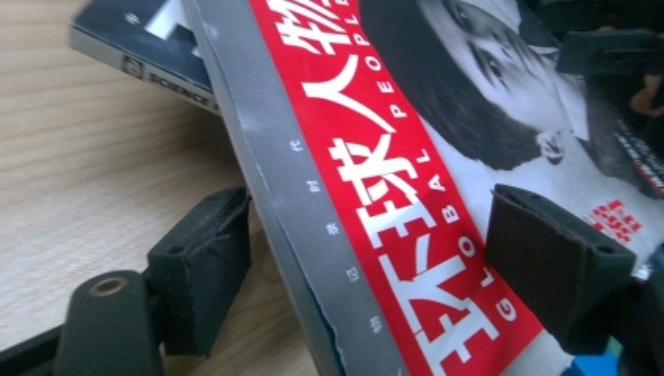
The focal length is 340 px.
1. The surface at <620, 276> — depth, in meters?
0.062
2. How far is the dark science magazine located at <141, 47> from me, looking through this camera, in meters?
0.082
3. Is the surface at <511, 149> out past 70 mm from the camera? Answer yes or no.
yes
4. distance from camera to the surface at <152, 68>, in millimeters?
83
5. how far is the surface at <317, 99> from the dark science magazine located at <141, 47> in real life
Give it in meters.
0.045
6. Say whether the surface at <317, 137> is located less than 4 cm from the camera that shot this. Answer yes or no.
no
